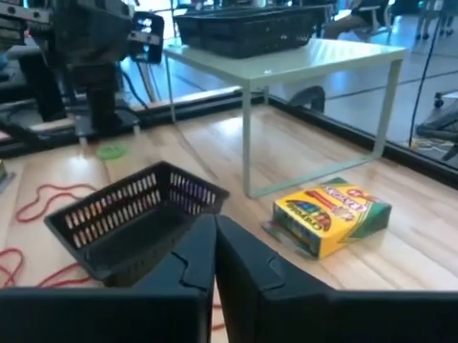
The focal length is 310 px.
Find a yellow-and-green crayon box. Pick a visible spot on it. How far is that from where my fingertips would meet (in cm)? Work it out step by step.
Where the fingertips would meet: pixel (219, 226), depth ≈ 10.9 cm
Yellow-and-green crayon box: pixel (330, 213), depth ≈ 31.6 cm
Ahead = object depth - fingertip depth = 31.6 - 10.9 = 20.7 cm
Right of the fingertips ≈ 13.4 cm
Down from the fingertips ≈ 2.2 cm
Distance = √(ahead² + right² + down²) = √(20.7² + 13.4² + 2.2²) = 24.8 cm
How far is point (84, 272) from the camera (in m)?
0.313
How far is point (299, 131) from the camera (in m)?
0.569
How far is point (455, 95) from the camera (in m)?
2.570
